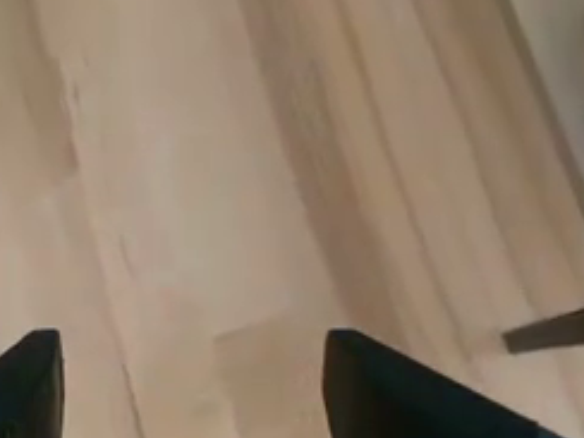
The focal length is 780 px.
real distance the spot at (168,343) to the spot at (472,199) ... 17.1 cm
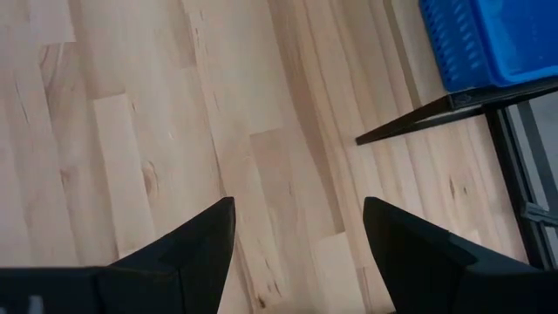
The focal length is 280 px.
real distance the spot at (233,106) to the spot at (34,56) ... 25.0 cm
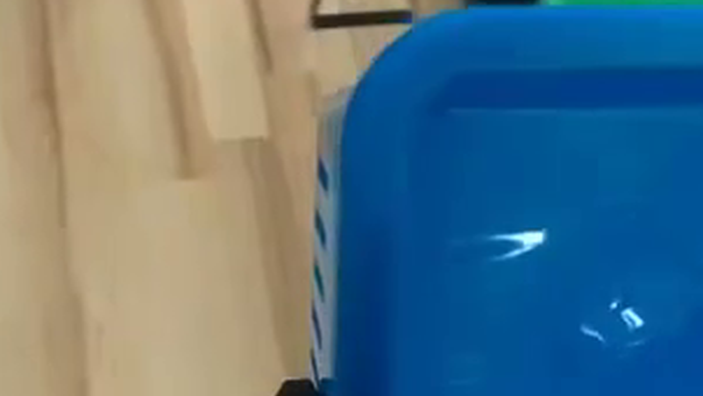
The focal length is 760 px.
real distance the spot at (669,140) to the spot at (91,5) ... 45.2 cm
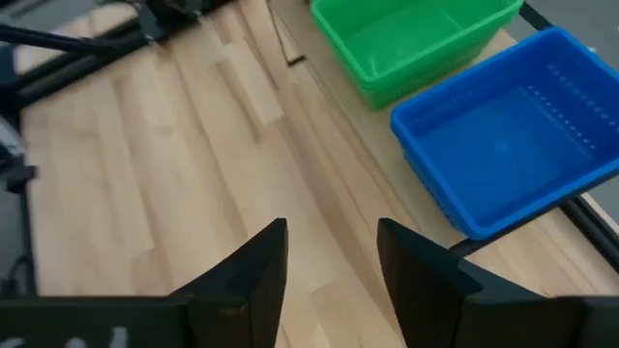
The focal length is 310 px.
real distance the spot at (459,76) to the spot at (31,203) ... 69.0 cm
